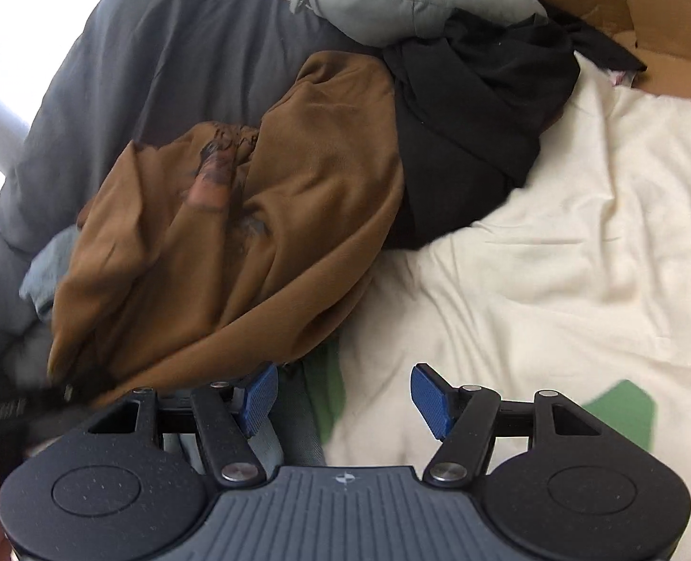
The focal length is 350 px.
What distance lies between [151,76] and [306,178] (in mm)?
264

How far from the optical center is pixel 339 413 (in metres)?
0.223

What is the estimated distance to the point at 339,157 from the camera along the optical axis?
26.9cm

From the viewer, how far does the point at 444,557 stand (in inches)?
1.45

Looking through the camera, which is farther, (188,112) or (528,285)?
(188,112)

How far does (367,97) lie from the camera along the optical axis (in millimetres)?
304

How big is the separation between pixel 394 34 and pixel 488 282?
0.270 meters

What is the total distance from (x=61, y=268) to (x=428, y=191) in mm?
355

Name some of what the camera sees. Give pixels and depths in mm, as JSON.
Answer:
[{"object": "cream bed sheet", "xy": [564, 257], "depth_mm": 188}, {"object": "black garment", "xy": [475, 120], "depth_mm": 240}]

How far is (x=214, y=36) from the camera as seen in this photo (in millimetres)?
323

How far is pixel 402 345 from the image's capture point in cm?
22.7

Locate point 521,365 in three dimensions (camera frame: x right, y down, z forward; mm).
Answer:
(98, 47, 173)

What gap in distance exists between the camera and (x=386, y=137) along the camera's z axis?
0.918ft

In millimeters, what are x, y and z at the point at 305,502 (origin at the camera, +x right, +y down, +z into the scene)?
(-7, 37, 49)

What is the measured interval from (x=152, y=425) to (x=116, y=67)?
1.458 ft

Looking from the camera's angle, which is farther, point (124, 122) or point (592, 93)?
point (124, 122)

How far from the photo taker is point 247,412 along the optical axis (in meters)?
0.079

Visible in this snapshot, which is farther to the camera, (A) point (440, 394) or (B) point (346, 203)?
(B) point (346, 203)
